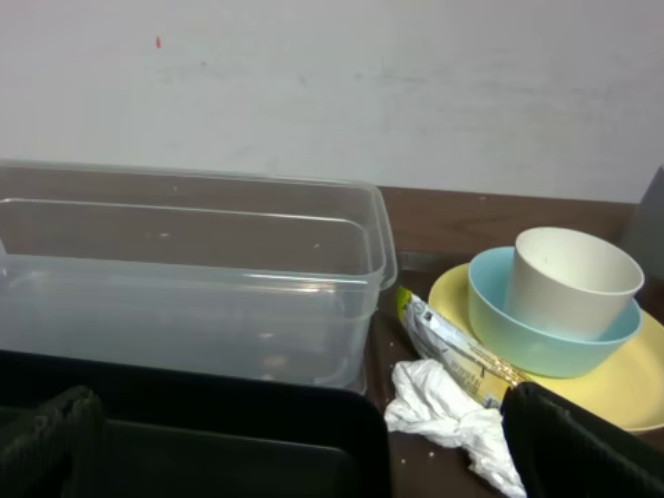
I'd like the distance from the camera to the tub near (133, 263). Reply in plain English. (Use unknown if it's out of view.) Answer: I'd say 238 mm.
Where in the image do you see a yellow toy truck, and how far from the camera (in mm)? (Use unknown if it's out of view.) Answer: unknown
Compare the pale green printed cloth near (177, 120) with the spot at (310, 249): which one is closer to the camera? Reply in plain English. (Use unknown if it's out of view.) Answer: unknown
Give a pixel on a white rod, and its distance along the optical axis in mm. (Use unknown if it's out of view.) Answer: unknown
